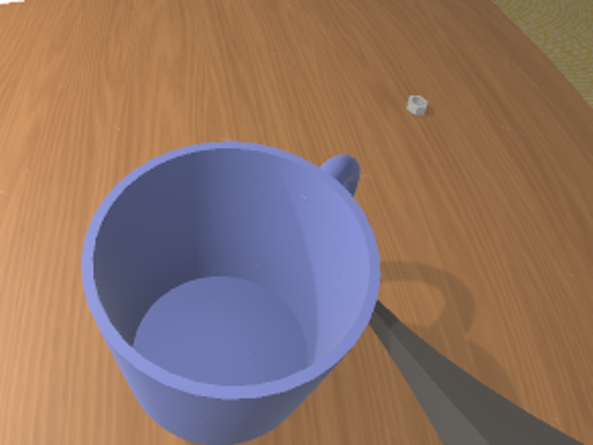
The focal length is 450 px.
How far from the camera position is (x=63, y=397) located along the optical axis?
0.156 m

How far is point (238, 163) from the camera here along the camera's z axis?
5.51 inches

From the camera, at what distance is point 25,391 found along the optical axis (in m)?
0.153

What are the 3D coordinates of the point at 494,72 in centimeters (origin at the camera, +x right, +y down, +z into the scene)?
(17.7, -11.8, 34.9)

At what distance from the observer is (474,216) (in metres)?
0.249

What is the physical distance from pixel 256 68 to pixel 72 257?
0.605 feet

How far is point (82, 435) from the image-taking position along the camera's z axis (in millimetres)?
149

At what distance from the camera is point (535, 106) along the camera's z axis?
32.9cm

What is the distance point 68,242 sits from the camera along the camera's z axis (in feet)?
0.647

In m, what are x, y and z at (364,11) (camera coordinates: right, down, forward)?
(0.071, -0.188, 0.379)

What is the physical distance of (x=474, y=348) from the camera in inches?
7.92
